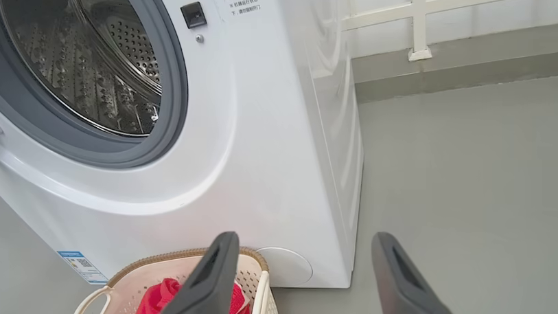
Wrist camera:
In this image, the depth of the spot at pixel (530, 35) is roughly 114 cm.
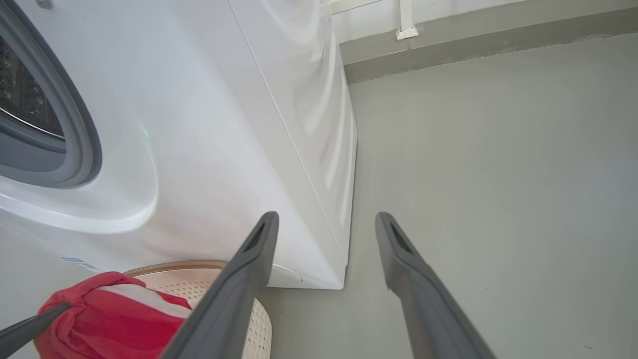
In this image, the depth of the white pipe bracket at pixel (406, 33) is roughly 93 cm.
